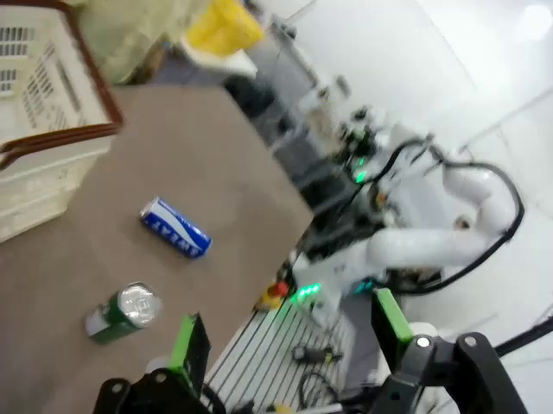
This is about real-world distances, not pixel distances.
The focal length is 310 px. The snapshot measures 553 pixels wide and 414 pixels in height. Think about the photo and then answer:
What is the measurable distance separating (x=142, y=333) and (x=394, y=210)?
11.791 feet

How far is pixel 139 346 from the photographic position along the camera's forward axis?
41.8cm

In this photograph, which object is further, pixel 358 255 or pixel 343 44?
pixel 343 44

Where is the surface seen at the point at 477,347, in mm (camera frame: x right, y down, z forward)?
(69, 44, 82)

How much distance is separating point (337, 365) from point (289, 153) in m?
2.68

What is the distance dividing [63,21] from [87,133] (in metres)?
0.20

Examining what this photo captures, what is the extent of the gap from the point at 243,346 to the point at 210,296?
208 millimetres

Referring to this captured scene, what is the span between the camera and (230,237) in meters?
0.78

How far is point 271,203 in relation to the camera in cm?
109.9

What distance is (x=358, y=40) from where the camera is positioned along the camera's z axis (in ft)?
10.40

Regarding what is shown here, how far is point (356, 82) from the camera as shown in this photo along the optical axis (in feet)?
11.01

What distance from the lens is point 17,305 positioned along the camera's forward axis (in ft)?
0.94

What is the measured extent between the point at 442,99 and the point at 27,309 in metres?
3.87

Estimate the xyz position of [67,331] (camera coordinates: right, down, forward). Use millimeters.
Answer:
(-267, 156, 333)

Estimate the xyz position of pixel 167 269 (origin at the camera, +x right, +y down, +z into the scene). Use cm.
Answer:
(-19.0, 10.3, 55.1)

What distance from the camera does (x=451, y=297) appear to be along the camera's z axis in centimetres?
264.8

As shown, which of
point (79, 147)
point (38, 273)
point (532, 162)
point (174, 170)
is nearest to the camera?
point (79, 147)

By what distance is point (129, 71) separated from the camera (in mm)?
657

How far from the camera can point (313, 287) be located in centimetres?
111.9

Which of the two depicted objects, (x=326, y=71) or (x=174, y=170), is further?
(x=326, y=71)

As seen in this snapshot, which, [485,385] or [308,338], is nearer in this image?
[485,385]

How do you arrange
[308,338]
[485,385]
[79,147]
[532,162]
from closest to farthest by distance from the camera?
[485,385] < [79,147] < [308,338] < [532,162]

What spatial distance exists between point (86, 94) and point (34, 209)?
158 mm
